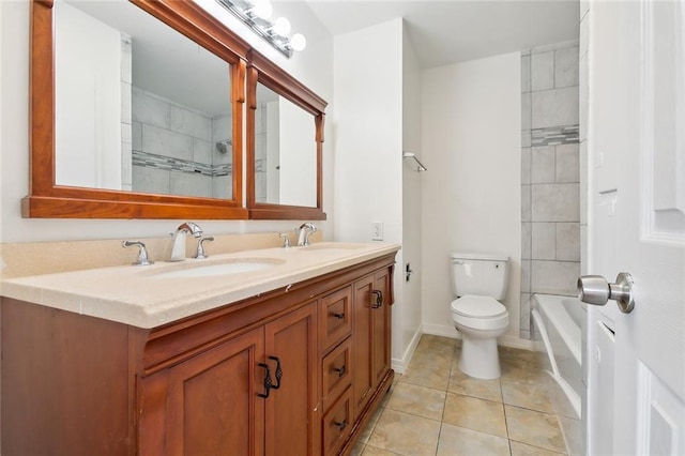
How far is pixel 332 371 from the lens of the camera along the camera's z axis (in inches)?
42.9

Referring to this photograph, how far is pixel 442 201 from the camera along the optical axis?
2.62m

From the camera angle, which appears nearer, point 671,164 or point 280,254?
point 671,164

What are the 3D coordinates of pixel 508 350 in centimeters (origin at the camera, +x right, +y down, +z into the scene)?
(131, 96, 235)

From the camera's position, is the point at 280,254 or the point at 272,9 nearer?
the point at 280,254

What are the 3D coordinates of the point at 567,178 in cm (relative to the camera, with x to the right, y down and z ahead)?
(171, -38, 227)

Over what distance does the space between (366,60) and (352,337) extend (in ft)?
6.06

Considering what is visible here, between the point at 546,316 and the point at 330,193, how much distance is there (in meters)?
1.63

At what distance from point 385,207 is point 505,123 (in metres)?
1.31

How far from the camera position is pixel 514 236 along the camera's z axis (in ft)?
7.92

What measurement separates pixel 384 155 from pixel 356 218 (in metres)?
0.48

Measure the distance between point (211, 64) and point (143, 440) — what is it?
1304 millimetres

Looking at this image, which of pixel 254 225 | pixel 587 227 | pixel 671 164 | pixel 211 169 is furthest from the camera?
pixel 254 225

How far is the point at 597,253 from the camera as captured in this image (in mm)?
821

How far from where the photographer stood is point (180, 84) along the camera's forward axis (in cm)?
115

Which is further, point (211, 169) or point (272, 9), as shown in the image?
point (272, 9)

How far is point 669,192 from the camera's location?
13.9 inches

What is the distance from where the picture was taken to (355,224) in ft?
7.00

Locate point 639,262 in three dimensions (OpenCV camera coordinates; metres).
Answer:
(0.41, 0.05, 0.41)

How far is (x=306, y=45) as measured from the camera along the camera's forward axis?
189cm

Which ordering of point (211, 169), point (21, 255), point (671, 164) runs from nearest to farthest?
point (671, 164)
point (21, 255)
point (211, 169)

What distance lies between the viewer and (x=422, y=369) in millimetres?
2037

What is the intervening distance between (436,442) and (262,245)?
4.02 feet
